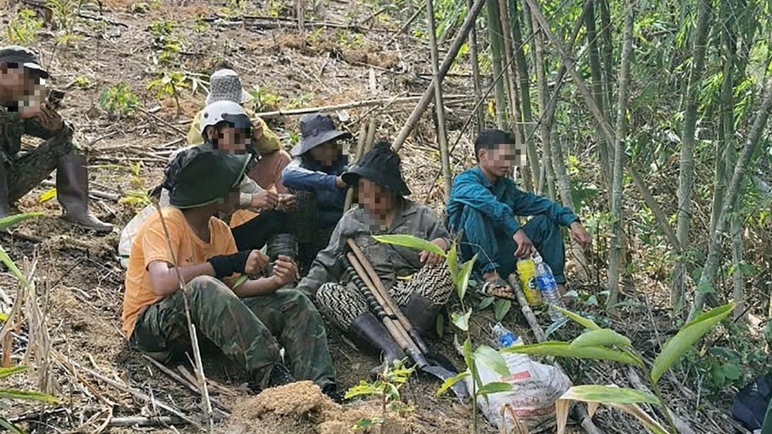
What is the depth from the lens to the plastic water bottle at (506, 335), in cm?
350.0
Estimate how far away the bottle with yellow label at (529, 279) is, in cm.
414.8
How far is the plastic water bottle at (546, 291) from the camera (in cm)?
408.6
